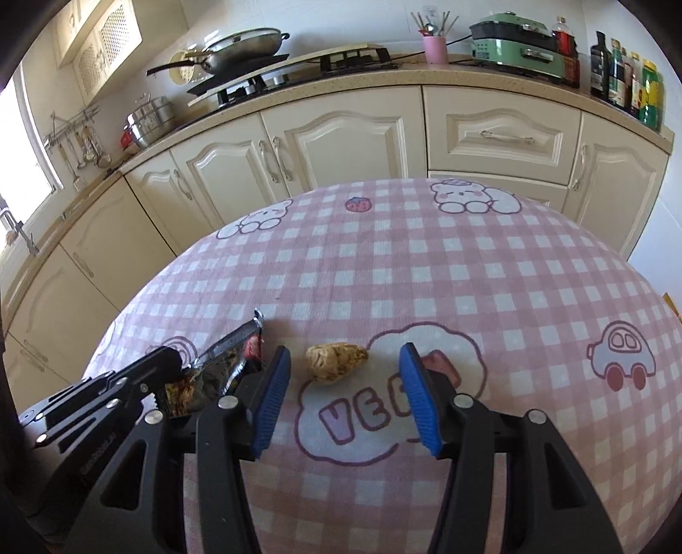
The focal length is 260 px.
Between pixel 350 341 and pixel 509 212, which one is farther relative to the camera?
pixel 509 212

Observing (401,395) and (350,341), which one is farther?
(350,341)

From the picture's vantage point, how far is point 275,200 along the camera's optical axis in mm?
784

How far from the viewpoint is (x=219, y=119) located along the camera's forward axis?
1.867 ft

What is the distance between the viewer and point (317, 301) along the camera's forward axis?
16.0 centimetres

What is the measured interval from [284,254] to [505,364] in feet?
0.536

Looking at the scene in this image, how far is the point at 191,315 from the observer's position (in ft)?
0.574

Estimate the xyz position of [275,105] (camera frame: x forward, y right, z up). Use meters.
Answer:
(0.526, -0.168, 0.446)

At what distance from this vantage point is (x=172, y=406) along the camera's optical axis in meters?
0.119

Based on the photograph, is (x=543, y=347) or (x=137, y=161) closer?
(x=543, y=347)

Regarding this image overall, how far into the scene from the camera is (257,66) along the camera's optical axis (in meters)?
0.622

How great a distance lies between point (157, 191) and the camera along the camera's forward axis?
33.40 inches

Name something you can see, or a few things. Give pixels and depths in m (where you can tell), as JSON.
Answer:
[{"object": "pink utensil cup", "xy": [434, 46]}, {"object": "small crumpled tan scrap", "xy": [336, 362], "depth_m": 0.116}, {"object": "pan", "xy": [239, 46]}, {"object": "green appliance", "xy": [519, 30]}]

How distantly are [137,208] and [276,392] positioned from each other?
1.304m

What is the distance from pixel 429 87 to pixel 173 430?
2.096 feet

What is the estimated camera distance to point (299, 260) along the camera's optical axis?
18.6 centimetres

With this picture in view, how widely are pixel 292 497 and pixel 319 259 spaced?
0.484 ft

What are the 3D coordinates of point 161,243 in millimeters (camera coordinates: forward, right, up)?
(1086, -921, 207)
